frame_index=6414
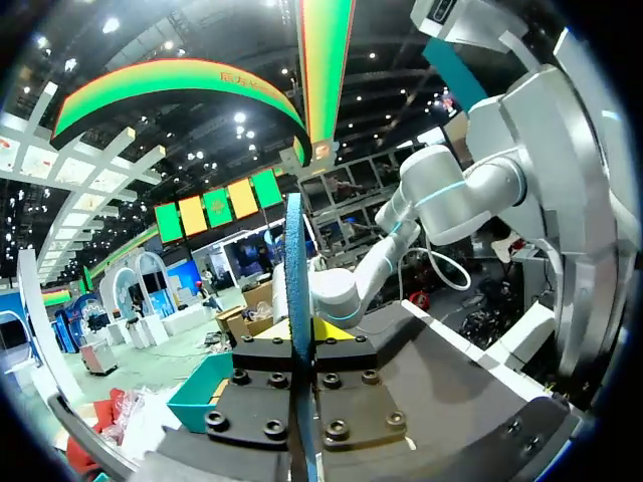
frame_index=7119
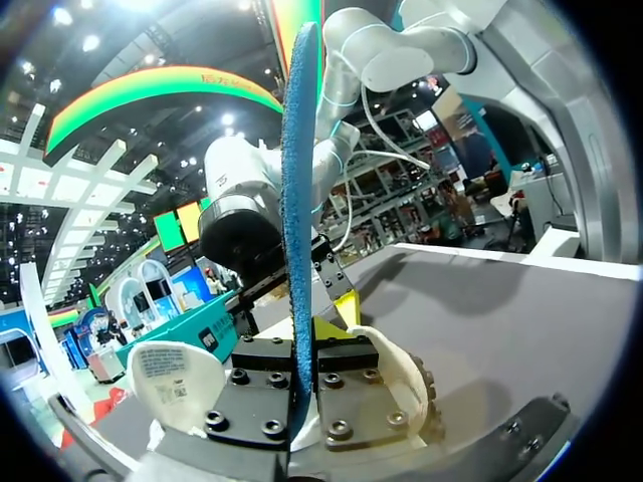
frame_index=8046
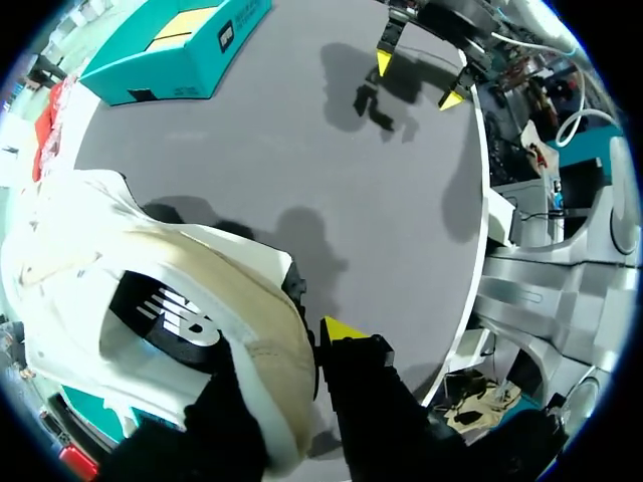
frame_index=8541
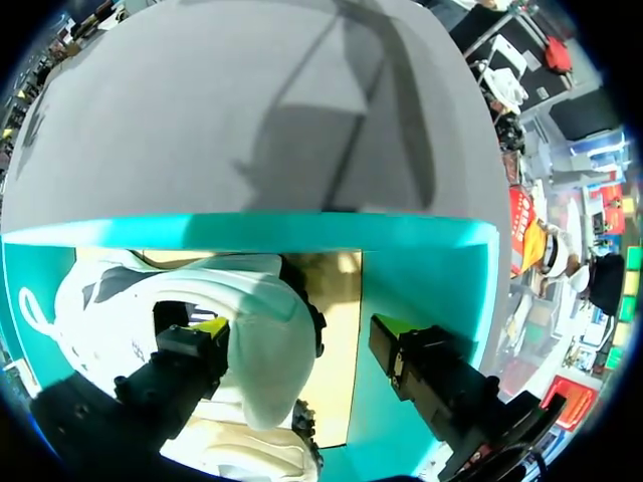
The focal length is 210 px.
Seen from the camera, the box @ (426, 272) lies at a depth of 0.09 m.
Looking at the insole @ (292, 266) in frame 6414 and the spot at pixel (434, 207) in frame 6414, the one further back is the spot at pixel (434, 207) in frame 6414.
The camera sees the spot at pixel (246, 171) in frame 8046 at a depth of 0.30 m.
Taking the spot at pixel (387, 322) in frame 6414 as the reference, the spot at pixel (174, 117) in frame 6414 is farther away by 3.04 m.
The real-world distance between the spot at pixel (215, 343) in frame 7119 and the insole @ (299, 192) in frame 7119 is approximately 0.52 m.
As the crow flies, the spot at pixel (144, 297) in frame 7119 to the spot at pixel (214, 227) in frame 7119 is 6.55 m.
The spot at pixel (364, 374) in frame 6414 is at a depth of 0.07 m.
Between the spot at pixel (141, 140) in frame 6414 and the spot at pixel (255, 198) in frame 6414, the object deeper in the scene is the spot at pixel (255, 198) in frame 6414.
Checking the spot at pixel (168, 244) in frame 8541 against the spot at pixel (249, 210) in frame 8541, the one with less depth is the spot at pixel (168, 244) in frame 8541.
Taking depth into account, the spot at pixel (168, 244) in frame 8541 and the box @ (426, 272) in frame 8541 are 0.11 m apart.
